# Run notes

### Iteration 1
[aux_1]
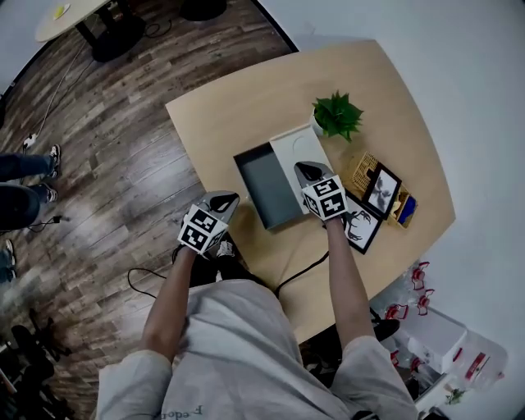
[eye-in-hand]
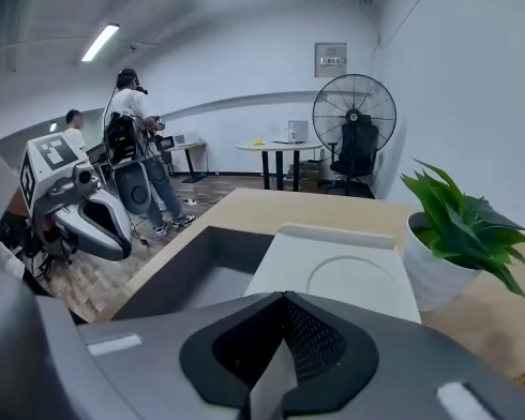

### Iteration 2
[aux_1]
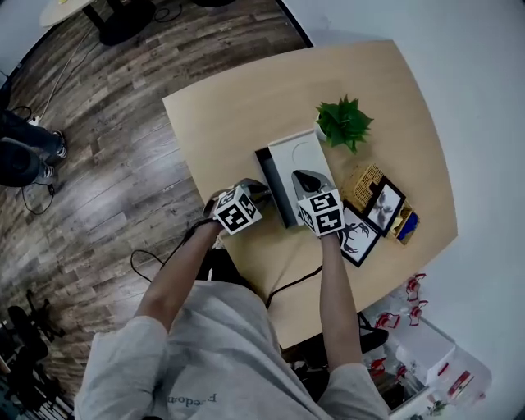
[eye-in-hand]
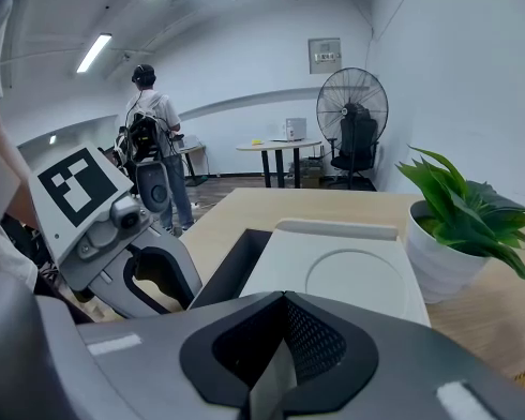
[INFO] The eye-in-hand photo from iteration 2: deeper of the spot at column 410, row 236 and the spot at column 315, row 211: The spot at column 315, row 211
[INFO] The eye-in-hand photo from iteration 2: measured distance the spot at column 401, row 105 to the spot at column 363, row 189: 1.18 metres
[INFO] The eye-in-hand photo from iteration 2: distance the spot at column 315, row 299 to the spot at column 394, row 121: 1.93 metres
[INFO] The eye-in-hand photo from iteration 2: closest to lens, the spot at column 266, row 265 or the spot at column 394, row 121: The spot at column 266, row 265
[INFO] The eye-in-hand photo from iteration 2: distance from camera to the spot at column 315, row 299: 0.09 metres
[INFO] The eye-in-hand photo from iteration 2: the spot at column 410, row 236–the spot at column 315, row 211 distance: 0.23 metres
